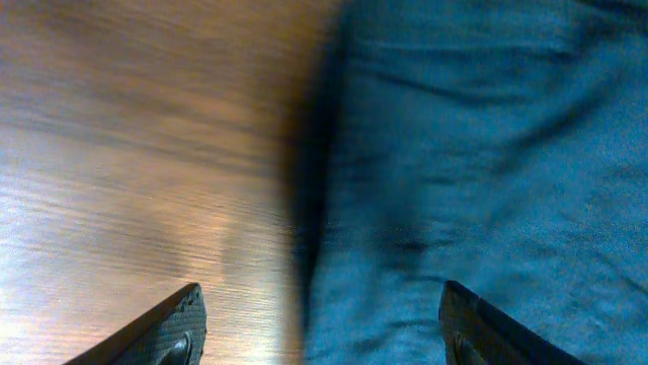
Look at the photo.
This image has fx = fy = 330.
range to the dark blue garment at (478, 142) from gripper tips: 8 cm
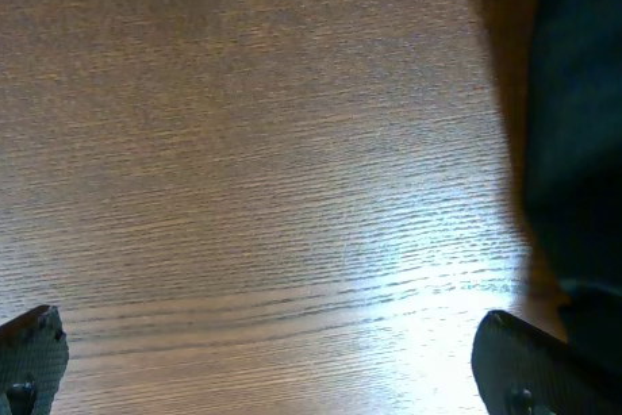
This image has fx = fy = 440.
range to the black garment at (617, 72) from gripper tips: 15 cm
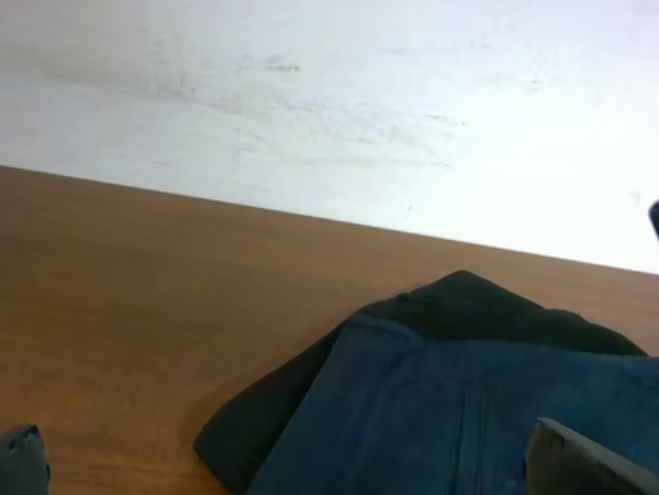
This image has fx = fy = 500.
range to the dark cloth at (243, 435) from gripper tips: 22 cm
